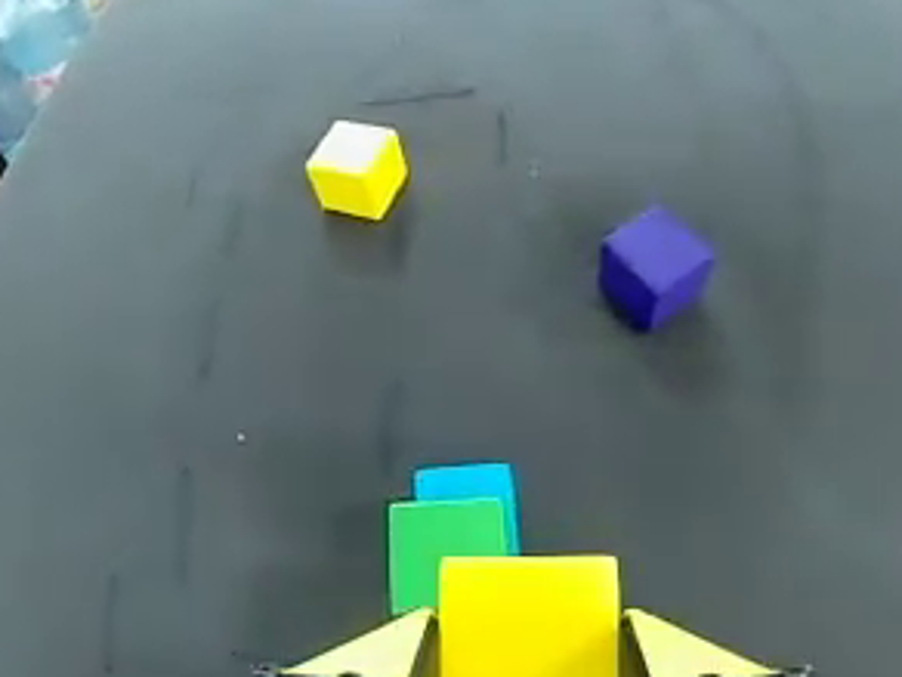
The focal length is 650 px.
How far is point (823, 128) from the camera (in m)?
0.30
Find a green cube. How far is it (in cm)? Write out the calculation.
Pixel: (424, 530)
Edges: (391, 558), (508, 553)
Size in pixels = √((508 − 391)² + (558 − 553)²) = 117 px
Physical size ≈ 3.1 cm
Distance from the camera = focal length × physical size / size in pixels = 650 × 3.1 / 117 = 17.2 cm
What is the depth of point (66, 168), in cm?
31.9
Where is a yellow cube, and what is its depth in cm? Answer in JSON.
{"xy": [529, 622], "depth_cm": 10.5}
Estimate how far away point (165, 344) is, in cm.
26.1
